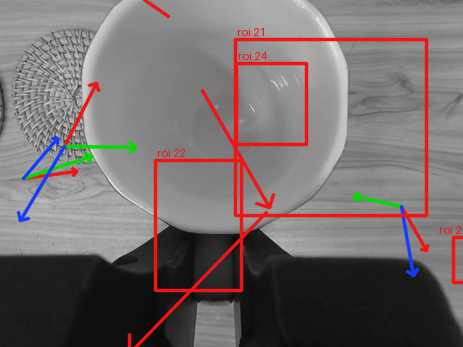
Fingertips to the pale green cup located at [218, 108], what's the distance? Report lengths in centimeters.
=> 5.6
